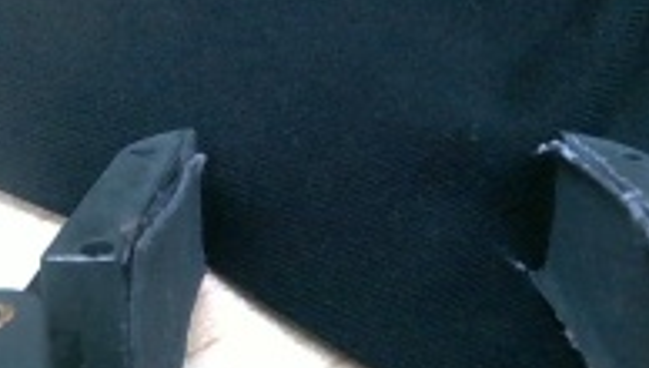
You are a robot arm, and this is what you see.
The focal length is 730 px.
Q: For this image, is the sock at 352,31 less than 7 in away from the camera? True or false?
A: True
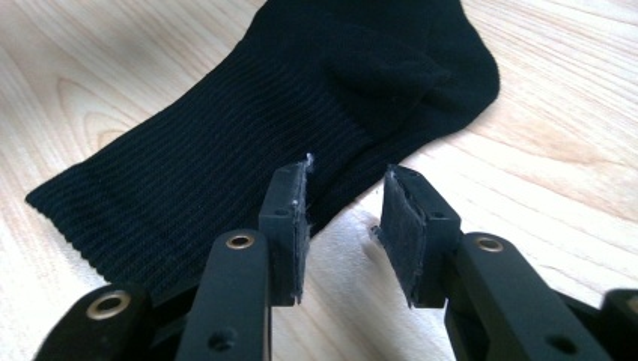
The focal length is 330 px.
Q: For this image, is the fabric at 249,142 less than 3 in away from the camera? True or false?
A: False
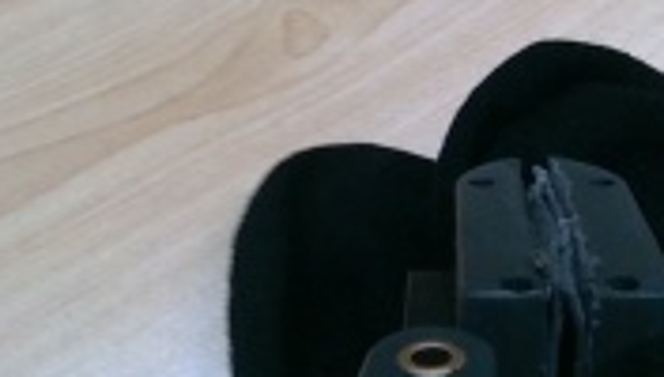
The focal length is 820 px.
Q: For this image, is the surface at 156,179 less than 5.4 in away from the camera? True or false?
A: False
